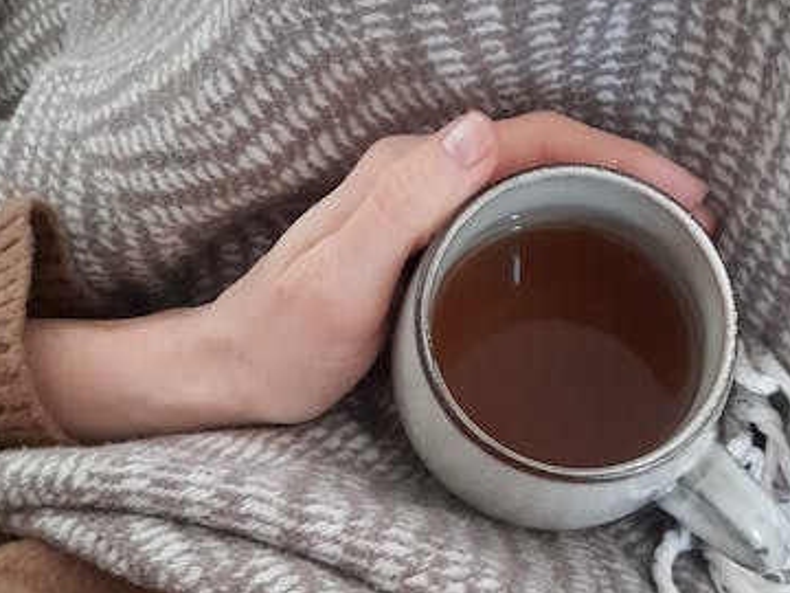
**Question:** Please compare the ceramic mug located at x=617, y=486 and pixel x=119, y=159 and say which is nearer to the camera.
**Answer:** The ceramic mug located at x=617, y=486

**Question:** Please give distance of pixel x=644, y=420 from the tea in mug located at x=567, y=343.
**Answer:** 3.5 centimetres

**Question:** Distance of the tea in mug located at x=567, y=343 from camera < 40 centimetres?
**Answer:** No

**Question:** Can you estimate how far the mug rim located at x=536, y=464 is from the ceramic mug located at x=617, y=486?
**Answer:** 2.1 centimetres

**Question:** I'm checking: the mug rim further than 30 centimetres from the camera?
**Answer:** Yes

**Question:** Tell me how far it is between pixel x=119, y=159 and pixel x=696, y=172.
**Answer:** 16.4 centimetres

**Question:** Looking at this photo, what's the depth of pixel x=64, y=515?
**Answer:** 48.3 centimetres

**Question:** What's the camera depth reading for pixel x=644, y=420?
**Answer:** 50.0 centimetres

